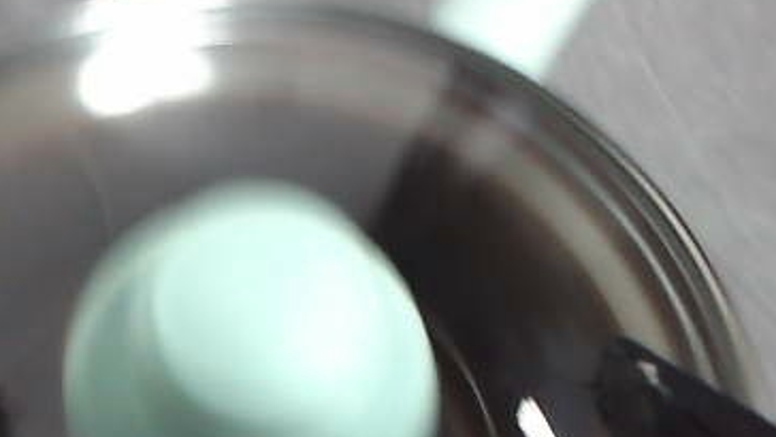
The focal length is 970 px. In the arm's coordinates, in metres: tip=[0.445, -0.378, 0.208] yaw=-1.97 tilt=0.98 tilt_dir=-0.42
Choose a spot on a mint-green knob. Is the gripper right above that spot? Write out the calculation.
Mint-green knob: at (250, 374)
Spot straight below the gripper: (290, 374)
Gap right in the picture ~ -0.004 m
Gap up in the picture ~ -0.006 m
Picture right, in the arm's axes = (cos(yaw), sin(yaw)) = (cos(-1.97), sin(-1.97)) = (-0.389, -0.921)
Picture up, in the arm's axes = (-sin(yaw), cos(yaw)) = (0.921, -0.389)
Move = gap right * picture right + gap up * picture up = -0.004 * (-0.389, -0.921) + (-0.006) * (0.921, -0.389) = (-0.004, 0.006) m
Goal = tip + move = (0.445, -0.378) + (-0.004, 0.006) = (0.441, -0.372) m
Length of the move = sqrt((-0.004)**2 + 0.006**2) = 0.007 m
Lined up (within 0.02 m)? 0.007 < 0.02, so yes
